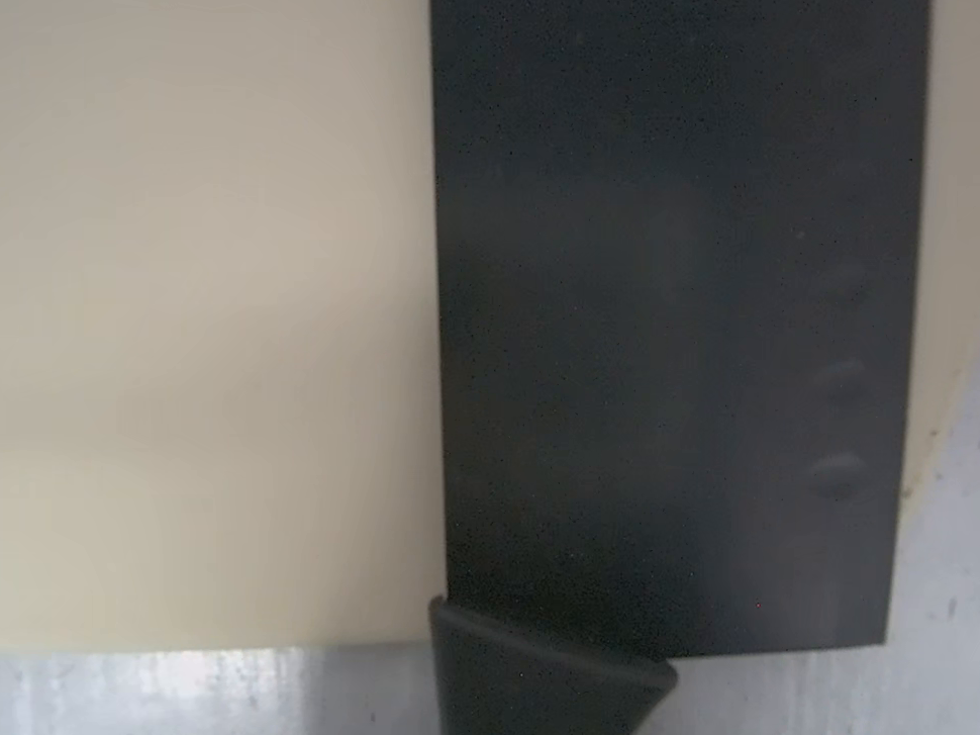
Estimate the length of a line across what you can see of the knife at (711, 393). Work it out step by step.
Actual size ≈ 6.5 cm
Edges: (442, 393), (905, 393)
Size in the image = 905 − 442 = 463 px
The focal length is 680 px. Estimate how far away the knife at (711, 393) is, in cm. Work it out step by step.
Distance from the camera = focal length × actual size / size in the image = 680 × 6.5 / 463 = 9.5 cm
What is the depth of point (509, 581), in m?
0.099
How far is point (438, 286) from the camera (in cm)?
9.4
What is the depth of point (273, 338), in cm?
9.4
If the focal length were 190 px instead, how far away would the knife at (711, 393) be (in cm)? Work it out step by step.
Distance from the camera = focal length × actual size / size in the image = 190 × 6.5 / 463 = 2.7 cm
